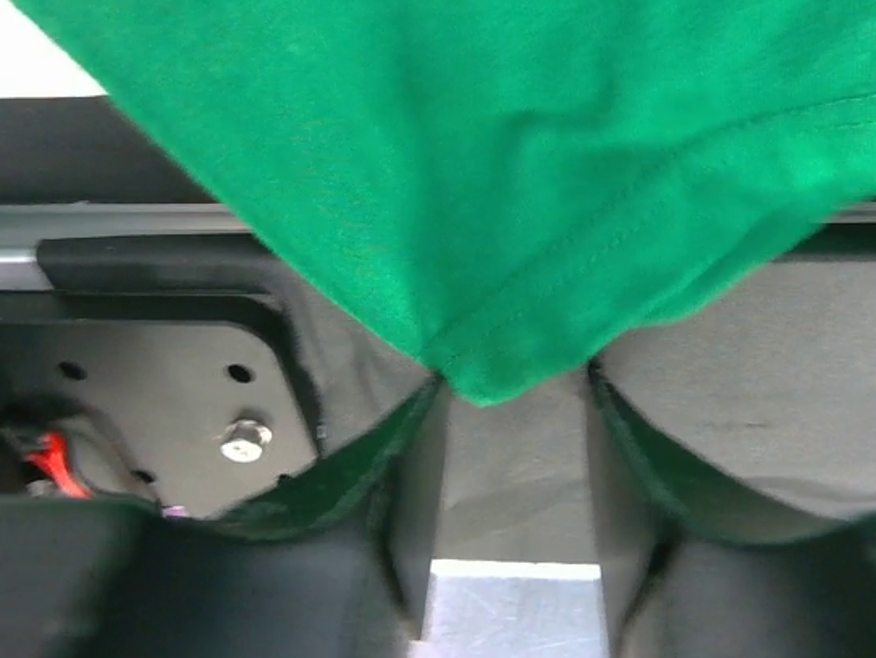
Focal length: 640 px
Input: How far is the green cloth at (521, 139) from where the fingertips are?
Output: Roughly 6.3 centimeters
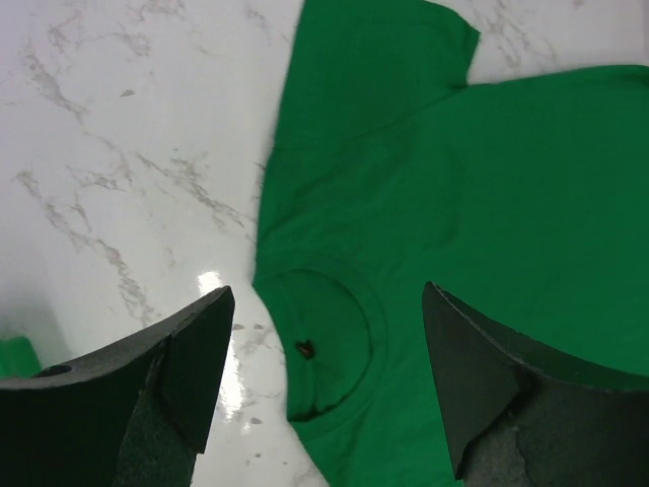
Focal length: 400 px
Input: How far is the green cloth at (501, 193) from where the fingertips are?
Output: Roughly 30.6 centimeters
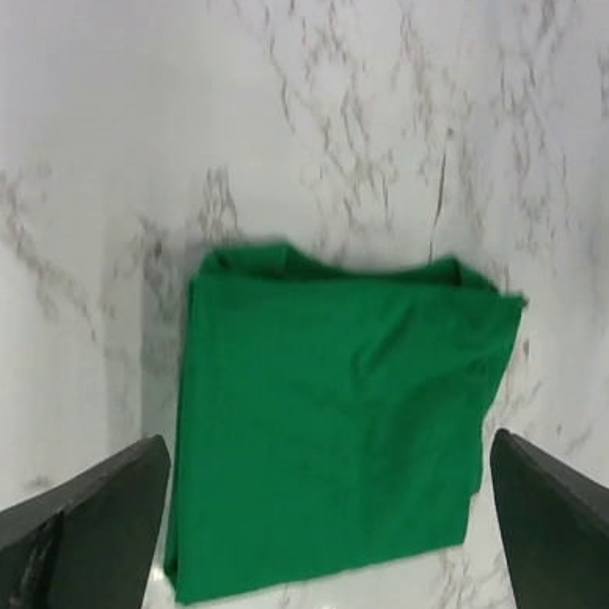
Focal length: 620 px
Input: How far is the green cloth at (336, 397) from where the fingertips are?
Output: Roughly 22.8 centimeters
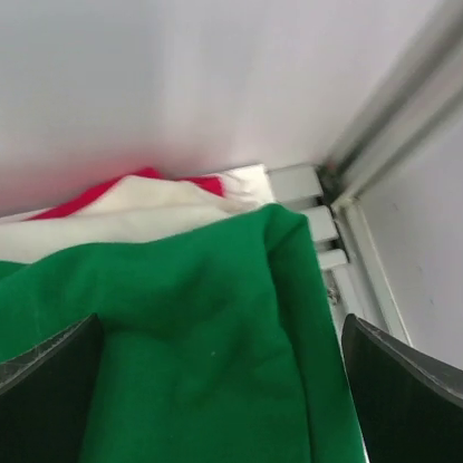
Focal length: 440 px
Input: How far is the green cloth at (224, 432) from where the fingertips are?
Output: Roughly 3.3 centimeters
